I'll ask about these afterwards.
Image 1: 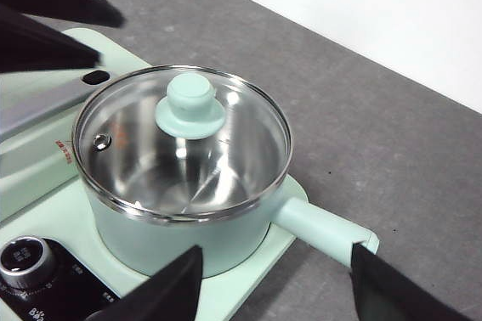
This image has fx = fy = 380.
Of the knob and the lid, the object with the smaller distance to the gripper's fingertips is the lid.
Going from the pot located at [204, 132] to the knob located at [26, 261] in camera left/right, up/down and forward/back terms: 5 in to the left, 4 in down and 0 in forward.
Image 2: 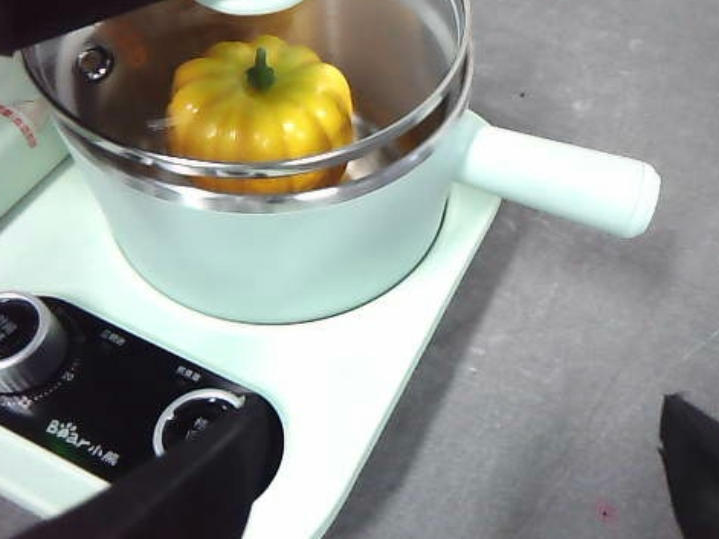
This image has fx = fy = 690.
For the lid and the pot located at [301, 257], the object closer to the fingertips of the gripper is the pot.
